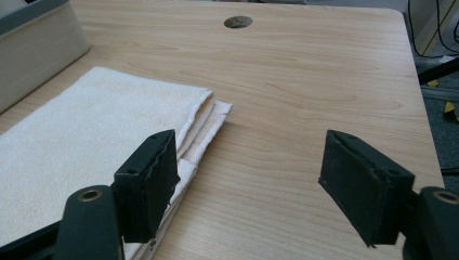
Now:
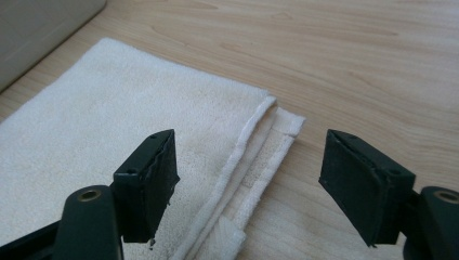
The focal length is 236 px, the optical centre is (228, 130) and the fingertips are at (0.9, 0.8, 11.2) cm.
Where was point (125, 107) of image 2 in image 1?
[113, 106]
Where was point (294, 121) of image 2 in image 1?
[226, 106]
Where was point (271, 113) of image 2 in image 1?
[210, 101]
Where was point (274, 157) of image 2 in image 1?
[213, 127]
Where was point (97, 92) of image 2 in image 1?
[93, 98]
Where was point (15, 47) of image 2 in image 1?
[17, 78]
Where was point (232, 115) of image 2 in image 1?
[186, 103]
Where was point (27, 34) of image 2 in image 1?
[28, 69]
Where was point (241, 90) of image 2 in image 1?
[192, 89]
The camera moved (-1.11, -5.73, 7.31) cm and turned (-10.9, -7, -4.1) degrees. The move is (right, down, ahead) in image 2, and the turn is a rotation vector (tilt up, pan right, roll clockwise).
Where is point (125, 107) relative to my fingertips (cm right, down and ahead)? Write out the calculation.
Match in image 1: (113, 106)
Lens distortion: small
Corrected for the turn = (113, 106) rotated by (10.9, 7, 4.1) degrees = (147, 54)
Disparity in y = 54 - 107 = -53 px
Pixels from centre = 54 - 130 = -76 px
Depth = (focal length * move down - pixels from centre * move ahead) / disparity = (236 * (-5.73) - (-76) * 7.31) / (-53) = (-1352.28 - (-555.56)) / (-53) = -796.72 / (-53) = 15.0 cm
Right of the camera = (x - centre x) * depth / focal length = (125 - 228) * 15.0 / 236 = -6.5 cm
Down from the camera = (y - centre y) * depth / focal length = (107 - 130) * 15.0 / 236 = -1.5 cm
Offset = (right, down, depth) - fingertips = (-6.5, -1.5, 15.0) - (0.9, 0.8, 11.2) = (-7.4, -2.3, 3.8) cm
Would the fingertips close on that exact spot? no
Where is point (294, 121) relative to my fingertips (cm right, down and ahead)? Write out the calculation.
Match in image 1: (226, 106)
Lens distortion: small
Corrected for the turn = (226, 106) rotated by (10.9, 7, 4.1) degrees = (259, 60)
Disparity in y = 60 - 121 = -61 px
Pixels from centre = 60 - 130 = -70 px
Depth = (focal length * move down - pixels from centre * move ahead) / disparity = (236 * (-5.73) - (-70) * 7.31) / (-61) = (-1352.28 - (-511.7)) / (-61) = -840.58 / (-61) = 13.8 cm
Right of the camera = (x - centre x) * depth / focal length = (294 - 228) * 13.8 / 236 = 3.9 cm
Down from the camera = (y - centre y) * depth / focal length = (121 - 130) * 13.8 / 236 = -0.5 cm
Offset = (right, down, depth) - fingertips = (3.9, -0.5, 13.8) - (0.9, 0.8, 11.2) = (3.0, -1.3, 2.6) cm
Would the fingertips close on that exact spot? no
